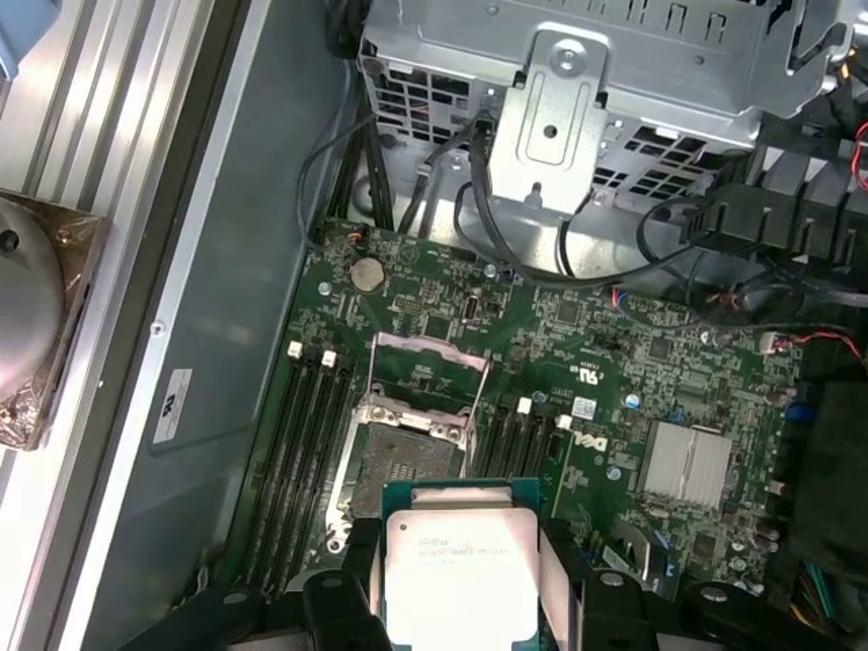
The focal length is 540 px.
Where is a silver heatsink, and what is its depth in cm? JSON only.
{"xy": [688, 460], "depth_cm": 30.7}
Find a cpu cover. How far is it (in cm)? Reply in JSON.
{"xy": [433, 347], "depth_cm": 32.3}
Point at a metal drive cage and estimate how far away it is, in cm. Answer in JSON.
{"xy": [570, 80], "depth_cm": 25.0}
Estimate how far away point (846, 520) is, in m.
0.261
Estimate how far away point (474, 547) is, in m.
0.151
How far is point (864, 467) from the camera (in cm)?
25.7
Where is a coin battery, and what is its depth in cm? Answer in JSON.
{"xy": [362, 271], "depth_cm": 32.2}
